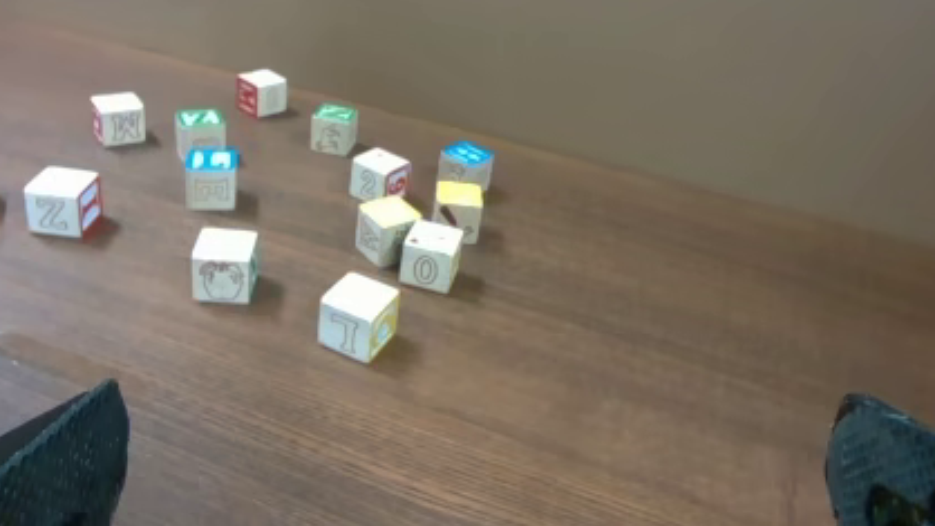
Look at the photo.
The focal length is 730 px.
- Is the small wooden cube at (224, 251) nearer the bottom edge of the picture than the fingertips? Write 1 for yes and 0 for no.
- 0
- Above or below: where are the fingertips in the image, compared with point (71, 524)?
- above
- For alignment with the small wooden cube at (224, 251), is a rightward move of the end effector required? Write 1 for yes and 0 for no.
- 0
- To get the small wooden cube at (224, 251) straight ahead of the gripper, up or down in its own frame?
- down
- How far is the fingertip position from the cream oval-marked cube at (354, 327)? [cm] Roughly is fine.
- 28 cm
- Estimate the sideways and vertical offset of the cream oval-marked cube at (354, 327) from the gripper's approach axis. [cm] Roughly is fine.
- left 6 cm / down 15 cm
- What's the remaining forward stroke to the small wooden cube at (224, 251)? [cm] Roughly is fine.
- 26 cm
